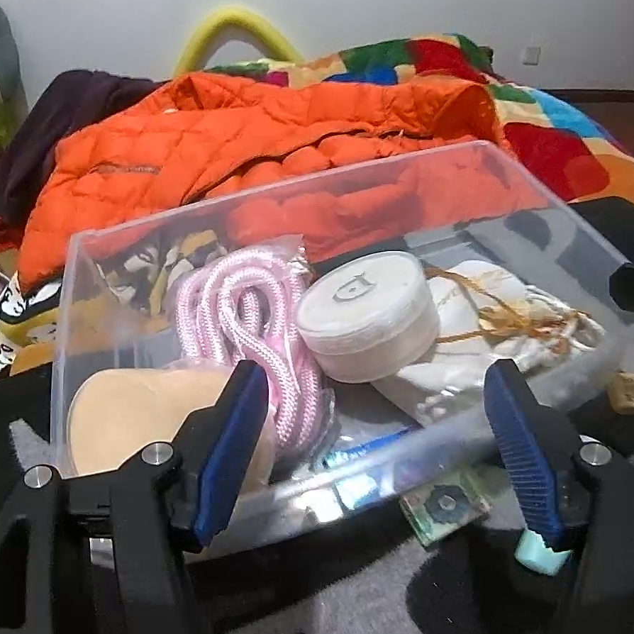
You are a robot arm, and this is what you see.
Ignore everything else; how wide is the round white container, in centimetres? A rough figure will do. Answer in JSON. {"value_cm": 6}
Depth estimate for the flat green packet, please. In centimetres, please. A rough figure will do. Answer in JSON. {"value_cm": 16}
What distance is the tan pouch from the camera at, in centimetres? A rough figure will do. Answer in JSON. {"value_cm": 11}
